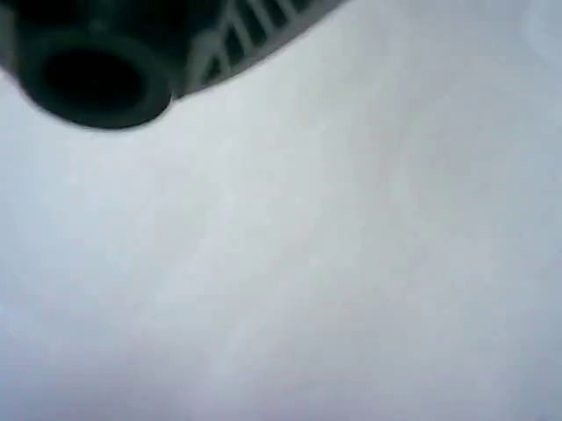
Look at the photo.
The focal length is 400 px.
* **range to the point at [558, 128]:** 195mm.
